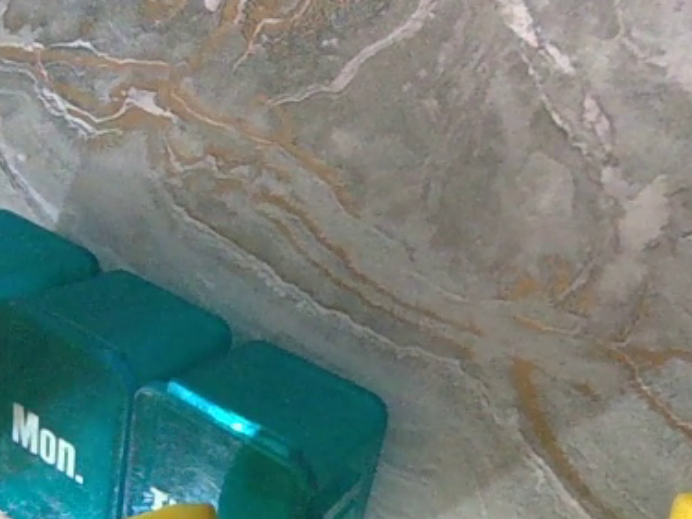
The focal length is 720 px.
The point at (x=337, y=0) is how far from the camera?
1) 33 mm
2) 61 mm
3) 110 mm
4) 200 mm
3)
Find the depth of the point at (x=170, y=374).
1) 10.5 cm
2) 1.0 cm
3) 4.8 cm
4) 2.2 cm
1)
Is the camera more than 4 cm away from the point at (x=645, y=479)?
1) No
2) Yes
2)
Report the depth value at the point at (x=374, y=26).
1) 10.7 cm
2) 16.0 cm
1)
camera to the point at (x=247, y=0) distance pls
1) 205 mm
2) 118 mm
2)
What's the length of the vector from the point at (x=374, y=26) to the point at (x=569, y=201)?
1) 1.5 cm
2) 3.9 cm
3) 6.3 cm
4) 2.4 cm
2)
